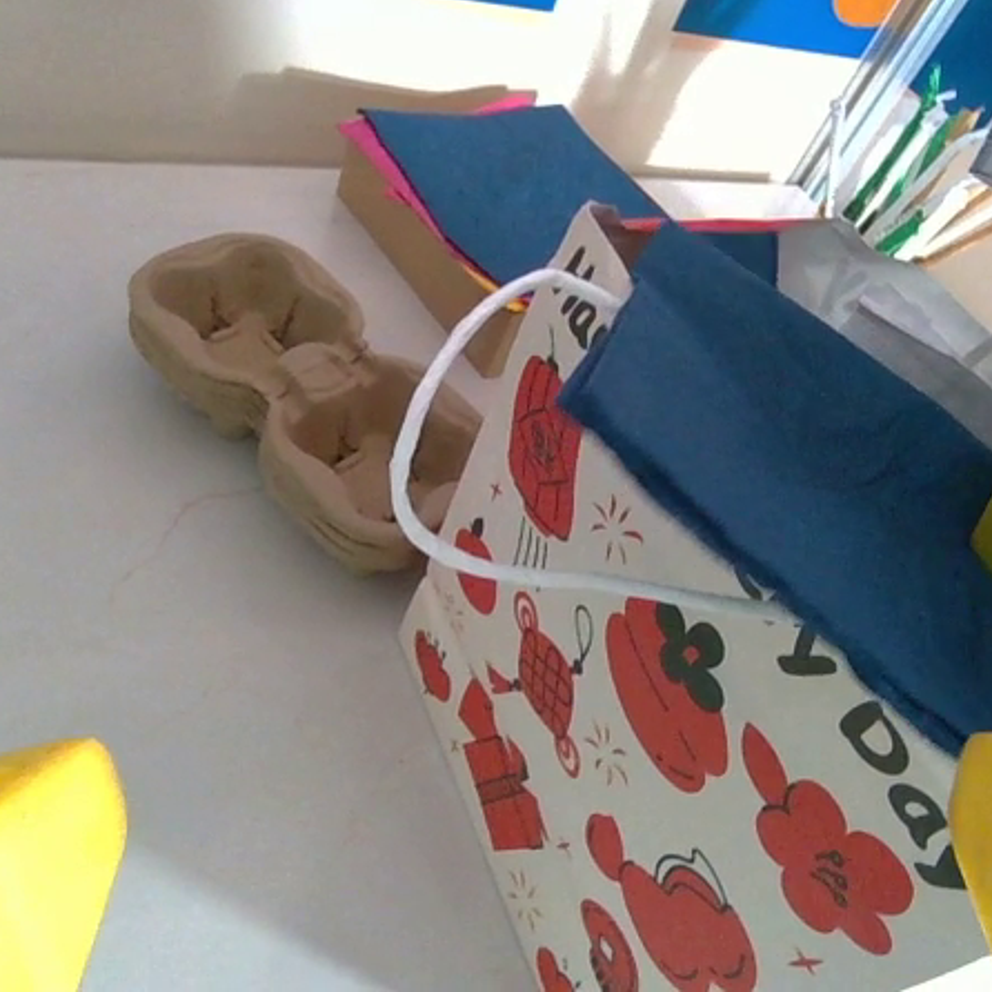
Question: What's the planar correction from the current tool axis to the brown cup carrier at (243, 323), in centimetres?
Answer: Shift 16.2 cm left and 7.5 cm down.

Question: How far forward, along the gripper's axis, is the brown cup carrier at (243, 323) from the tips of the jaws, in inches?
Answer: The brown cup carrier at (243, 323): 16.1 in.

